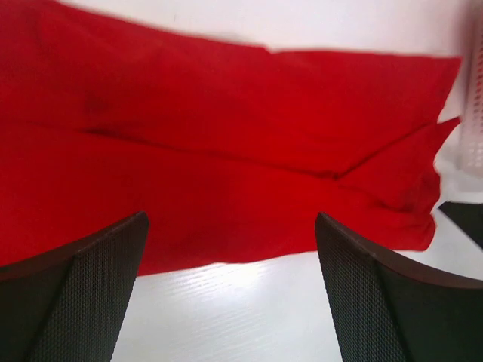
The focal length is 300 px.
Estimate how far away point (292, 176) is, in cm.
30.5
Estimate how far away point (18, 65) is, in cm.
17.8
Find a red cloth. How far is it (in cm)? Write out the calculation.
Position in the image: (232, 141)
Edge pixels: (216, 261), (230, 44)
Apparent size = sqrt((230 - 216)**2 + (261 - 44)**2) = 217 px
Real size ~ 19.1 cm
Depth = focal length * real size / apparent size = 300 * 19.1 / 217 = 26.4 cm
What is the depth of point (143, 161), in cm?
23.3
